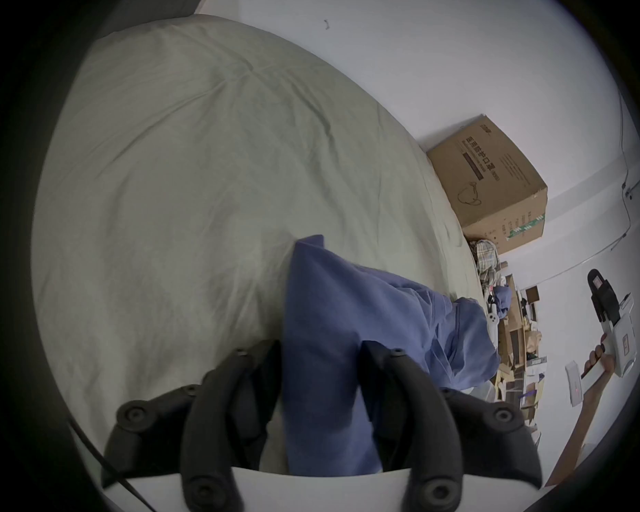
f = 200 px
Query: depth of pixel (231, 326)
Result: It's 9.4 centimetres away.
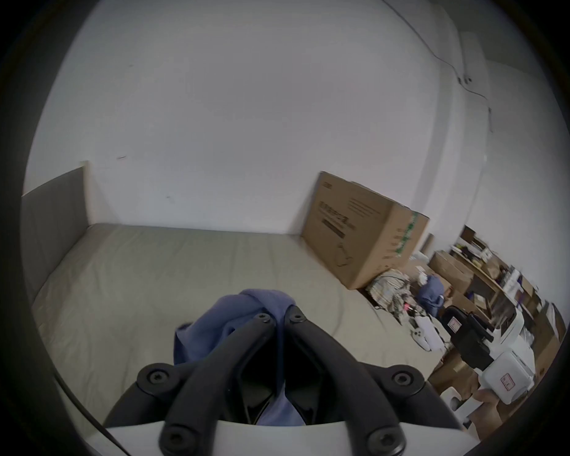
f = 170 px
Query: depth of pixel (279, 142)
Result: It's 95.9 centimetres away.
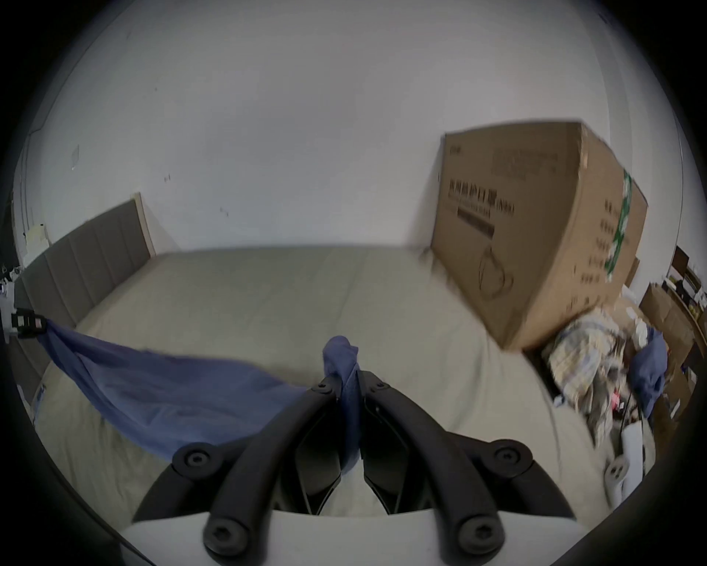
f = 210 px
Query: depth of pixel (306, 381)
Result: It's 33.0 centimetres away.
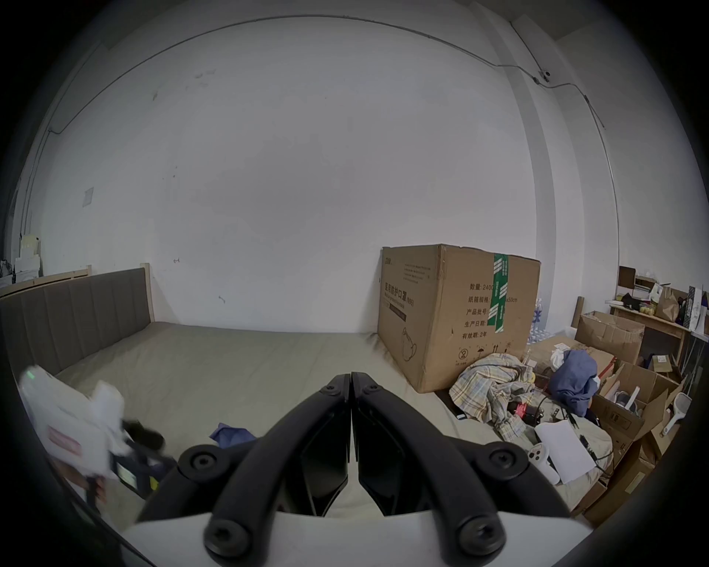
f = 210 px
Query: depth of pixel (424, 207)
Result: It's 116.5 centimetres away.
